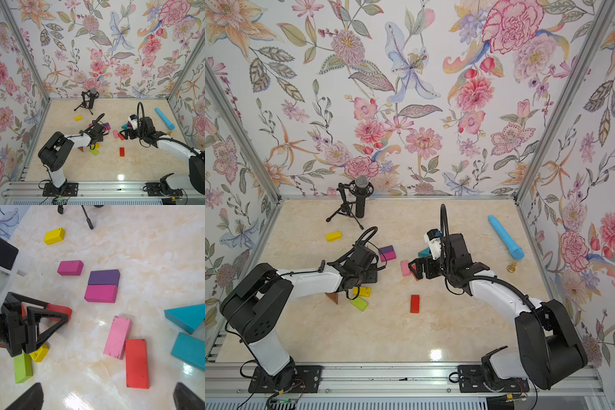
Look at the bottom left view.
> how far left-right is the red brick at (x=137, y=364) relative to the hand
(Unit: centimetres) Number only. Positive means right.
4.0
> How deep is the pink brick at (x=117, y=338) relative to the fingertips, in the gripper's pointing direction? (Unit: centimetres) Number only.
11.1
> How far away along the pointing direction is the red brick at (x=137, y=364) from the gripper fingertips? (Unit: centimetres) Number only.
7.6
> Check the distance from my fingertips to the teal brick at (x=204, y=356). (Unit: centimetres) Number only.
13.1
